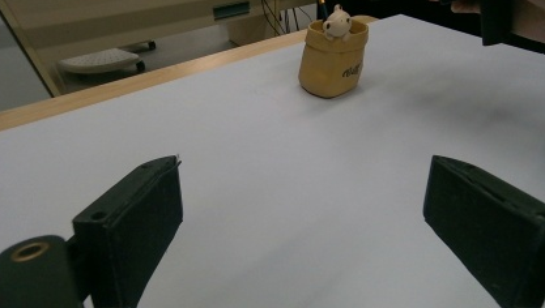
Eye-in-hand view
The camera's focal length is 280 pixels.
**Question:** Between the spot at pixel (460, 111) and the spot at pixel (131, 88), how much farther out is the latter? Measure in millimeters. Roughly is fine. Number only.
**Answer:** 91

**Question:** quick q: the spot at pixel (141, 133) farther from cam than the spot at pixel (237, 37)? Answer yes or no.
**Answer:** no

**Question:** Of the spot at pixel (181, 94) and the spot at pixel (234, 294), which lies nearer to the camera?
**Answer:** spot at pixel (234, 294)

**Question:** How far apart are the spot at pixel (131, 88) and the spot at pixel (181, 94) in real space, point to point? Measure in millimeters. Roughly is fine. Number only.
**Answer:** 110

